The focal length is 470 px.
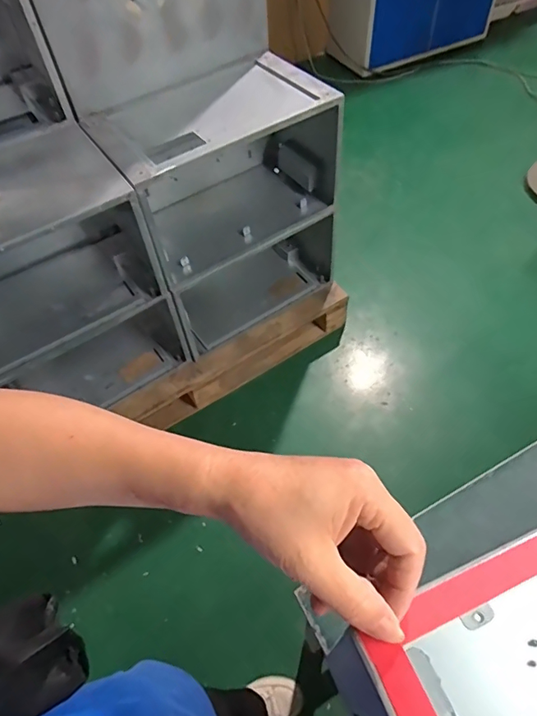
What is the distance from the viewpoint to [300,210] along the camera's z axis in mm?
1326

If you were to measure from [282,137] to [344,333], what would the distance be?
2.143 feet

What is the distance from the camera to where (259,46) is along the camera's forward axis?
121.9cm

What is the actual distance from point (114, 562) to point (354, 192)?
170.2 centimetres

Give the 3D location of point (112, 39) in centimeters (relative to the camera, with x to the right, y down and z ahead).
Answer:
(-33.8, -69.4, 103.2)

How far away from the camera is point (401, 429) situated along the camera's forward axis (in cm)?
145.1

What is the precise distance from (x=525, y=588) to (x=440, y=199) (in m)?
1.91

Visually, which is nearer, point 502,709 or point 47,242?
point 502,709

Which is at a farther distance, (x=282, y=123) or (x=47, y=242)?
(x=47, y=242)

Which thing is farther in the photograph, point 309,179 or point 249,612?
point 309,179

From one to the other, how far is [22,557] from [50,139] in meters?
1.09

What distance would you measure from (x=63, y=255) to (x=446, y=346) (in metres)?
1.26

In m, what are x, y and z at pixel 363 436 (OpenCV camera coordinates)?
(0.290, 0.239, 1.449)

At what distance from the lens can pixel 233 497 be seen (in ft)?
0.71

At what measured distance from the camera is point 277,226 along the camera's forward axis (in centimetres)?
128.8

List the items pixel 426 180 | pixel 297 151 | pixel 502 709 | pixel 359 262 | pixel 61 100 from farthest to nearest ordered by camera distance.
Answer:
pixel 426 180 → pixel 359 262 → pixel 297 151 → pixel 61 100 → pixel 502 709

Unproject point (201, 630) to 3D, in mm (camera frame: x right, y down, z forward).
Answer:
(-159, 648, 1129)

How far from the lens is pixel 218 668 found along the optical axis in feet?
3.52

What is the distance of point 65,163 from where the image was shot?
101.8 cm

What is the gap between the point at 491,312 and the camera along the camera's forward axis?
1.74m

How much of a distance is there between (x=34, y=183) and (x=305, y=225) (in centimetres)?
67.2

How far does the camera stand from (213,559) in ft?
4.02

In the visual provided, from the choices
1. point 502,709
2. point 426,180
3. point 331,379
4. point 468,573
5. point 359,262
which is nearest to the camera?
point 468,573
